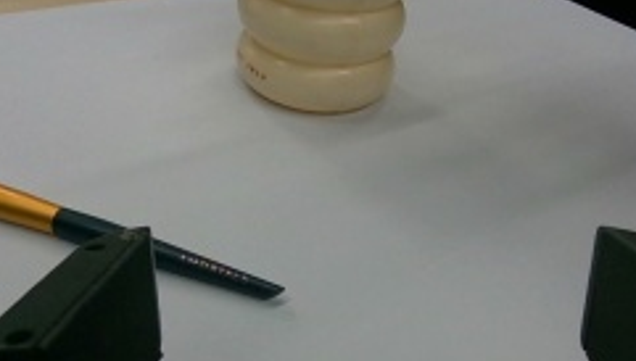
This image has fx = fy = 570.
Of the two, the cup at pixel (323, 14) and the spot at (463, 251), which is closest to the camera?
The spot at (463, 251).

How far is it from the spot at (133, 1) over to the cup at pixel (323, 14) in mm?
About 218 mm.

How far into the scene is the spot at (265, 235), counting from the camera in mm?
About 269 mm.

Figure out whether the spot at (14, 246) or the spot at (228, 133) is nearer the camera.
The spot at (14, 246).

Give me the depth of the spot at (133, 1). I need it in mm.
About 469 mm.

Report the depth value at the spot at (621, 164). I need it in mm.
About 363 mm.

Estimate the camera's range to the spot at (521, 201). I need it in mm.
About 317 mm.

